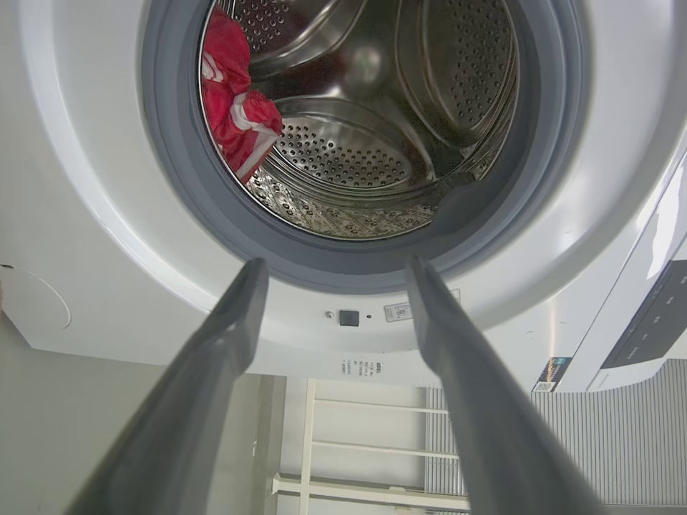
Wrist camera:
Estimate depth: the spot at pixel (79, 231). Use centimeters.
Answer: 34.4 cm
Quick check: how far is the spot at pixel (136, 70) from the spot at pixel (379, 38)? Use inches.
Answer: 16.8 in
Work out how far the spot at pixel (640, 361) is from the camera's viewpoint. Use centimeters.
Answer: 40.3 cm
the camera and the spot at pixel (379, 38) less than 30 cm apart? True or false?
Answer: False
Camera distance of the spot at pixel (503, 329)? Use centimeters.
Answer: 36.9 cm
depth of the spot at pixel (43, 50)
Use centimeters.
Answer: 25.7 cm
